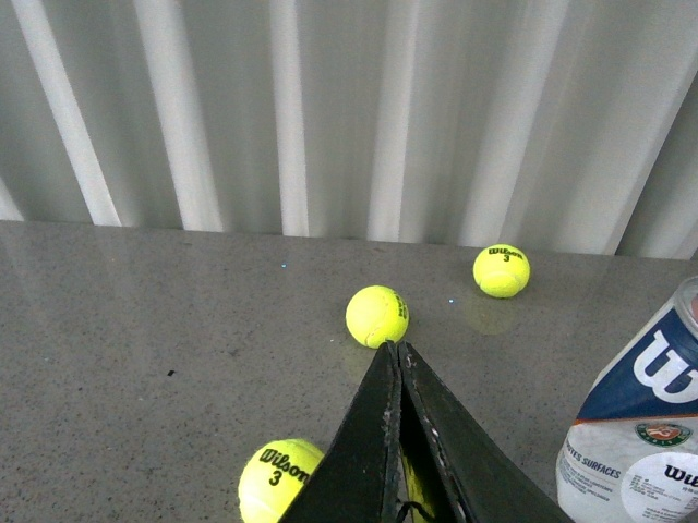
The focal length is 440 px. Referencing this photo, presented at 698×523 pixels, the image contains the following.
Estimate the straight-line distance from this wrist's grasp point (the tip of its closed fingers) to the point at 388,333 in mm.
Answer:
344

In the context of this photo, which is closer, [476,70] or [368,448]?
[368,448]

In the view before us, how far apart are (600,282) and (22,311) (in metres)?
0.742

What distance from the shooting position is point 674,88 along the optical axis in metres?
0.521

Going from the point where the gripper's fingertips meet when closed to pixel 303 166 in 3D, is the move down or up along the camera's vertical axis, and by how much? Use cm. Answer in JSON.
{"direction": "up", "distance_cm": 16.0}

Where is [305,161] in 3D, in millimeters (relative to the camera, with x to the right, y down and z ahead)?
(-58, -144, 591)

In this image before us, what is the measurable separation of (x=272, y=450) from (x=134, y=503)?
4.75 inches

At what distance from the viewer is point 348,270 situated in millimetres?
597

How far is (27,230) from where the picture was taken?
2.088 ft

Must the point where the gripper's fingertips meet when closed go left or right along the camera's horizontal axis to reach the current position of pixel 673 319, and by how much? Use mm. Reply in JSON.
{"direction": "right", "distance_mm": 163}

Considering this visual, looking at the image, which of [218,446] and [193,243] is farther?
[193,243]

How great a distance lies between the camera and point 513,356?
478mm

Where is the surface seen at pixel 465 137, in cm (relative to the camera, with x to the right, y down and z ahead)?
(16.0, -17.9, 59.6)

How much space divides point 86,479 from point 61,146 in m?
0.483

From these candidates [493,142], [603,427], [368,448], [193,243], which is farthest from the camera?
[193,243]

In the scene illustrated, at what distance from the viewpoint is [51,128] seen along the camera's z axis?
1.963 feet

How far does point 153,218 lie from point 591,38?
0.658 meters

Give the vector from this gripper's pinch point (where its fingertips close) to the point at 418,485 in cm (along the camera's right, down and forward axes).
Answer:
(0.3, 1.7, -2.5)

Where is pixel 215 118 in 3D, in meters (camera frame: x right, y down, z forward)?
(-0.177, -0.199, 0.576)

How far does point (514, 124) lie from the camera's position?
56.4cm

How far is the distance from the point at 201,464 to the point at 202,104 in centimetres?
42.9

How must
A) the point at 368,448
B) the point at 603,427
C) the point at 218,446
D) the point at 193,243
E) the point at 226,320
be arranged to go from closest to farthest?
the point at 368,448
the point at 603,427
the point at 218,446
the point at 226,320
the point at 193,243

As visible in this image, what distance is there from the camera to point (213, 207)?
0.642m

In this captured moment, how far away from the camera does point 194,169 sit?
1.984 ft

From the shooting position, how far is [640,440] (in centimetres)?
26.6

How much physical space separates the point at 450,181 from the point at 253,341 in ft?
1.198

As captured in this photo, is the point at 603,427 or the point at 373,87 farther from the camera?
the point at 373,87
